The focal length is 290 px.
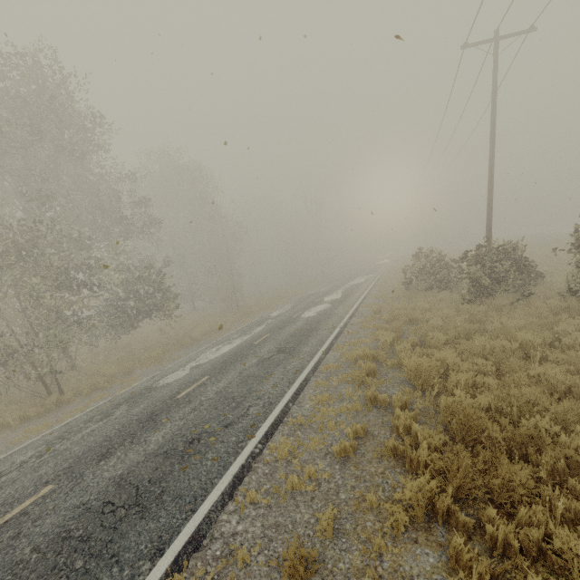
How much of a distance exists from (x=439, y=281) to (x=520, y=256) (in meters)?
4.86

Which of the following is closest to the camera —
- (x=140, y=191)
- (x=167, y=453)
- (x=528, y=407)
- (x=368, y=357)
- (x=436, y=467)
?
(x=436, y=467)

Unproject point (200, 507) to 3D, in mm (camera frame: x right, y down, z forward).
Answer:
(-1401, 3420, 4551)

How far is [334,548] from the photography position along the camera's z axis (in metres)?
3.64

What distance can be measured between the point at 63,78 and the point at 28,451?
15.7 m

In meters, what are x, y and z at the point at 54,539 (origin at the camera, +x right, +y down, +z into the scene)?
(-3.57, 3.79, 4.41)

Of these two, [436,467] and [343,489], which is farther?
[343,489]

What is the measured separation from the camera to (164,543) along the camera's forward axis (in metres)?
4.04

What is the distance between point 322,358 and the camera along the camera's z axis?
10242mm

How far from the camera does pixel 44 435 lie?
8516 mm

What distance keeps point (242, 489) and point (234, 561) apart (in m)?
1.10

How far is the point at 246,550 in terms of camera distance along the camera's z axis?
372 centimetres

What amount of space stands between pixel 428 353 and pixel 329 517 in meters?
6.00

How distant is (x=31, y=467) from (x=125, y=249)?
44.4 ft

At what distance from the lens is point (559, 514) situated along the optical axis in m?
3.44

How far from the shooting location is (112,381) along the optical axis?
1304cm

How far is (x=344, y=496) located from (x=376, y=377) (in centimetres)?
396

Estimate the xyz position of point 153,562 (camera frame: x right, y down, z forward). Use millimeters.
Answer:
(-1786, 3566, 3797)

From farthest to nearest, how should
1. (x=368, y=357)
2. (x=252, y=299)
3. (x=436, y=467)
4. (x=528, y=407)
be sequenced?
(x=252, y=299) > (x=368, y=357) > (x=528, y=407) > (x=436, y=467)

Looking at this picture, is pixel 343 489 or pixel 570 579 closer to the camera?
pixel 570 579

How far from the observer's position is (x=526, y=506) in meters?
3.77

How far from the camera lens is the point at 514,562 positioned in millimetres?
3178

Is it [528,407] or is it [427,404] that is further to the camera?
[427,404]
